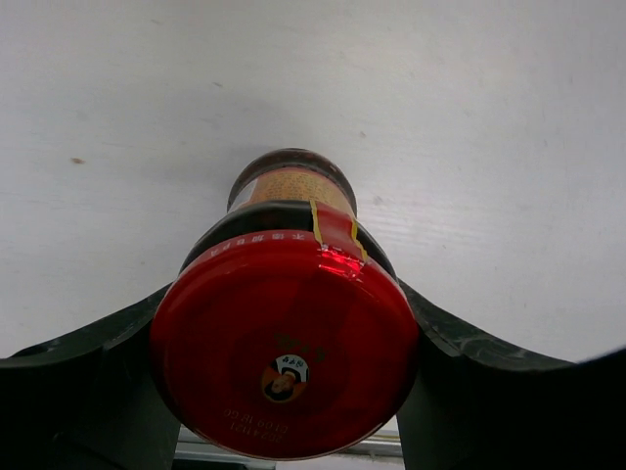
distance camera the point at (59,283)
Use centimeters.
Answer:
28.3
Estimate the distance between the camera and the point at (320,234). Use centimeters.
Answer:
8.9
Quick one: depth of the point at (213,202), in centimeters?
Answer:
26.2
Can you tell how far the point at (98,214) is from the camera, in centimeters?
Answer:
26.5
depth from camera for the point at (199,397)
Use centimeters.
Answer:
9.3
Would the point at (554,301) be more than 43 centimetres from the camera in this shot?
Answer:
no
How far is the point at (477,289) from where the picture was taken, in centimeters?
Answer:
28.6
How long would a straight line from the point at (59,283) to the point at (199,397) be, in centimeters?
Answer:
24.7
